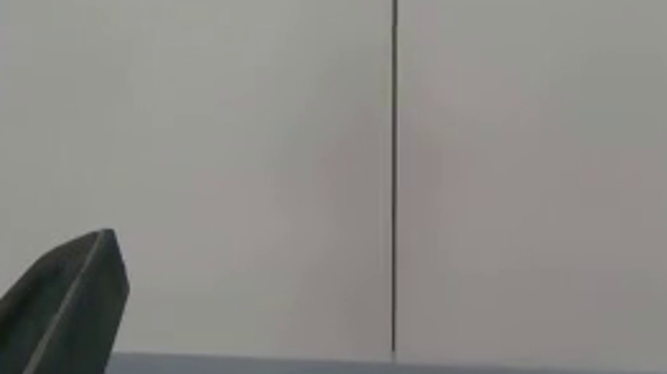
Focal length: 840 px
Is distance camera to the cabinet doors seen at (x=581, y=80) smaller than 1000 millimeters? Yep
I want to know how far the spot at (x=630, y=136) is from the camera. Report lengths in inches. 27.2 inches
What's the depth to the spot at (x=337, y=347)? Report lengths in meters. 0.885 meters
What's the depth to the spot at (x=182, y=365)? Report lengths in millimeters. 1002 millimeters
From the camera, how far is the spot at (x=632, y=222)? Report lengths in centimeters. 74.5 centimeters
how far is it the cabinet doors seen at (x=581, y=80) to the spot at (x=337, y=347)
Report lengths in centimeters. 39.0 centimeters
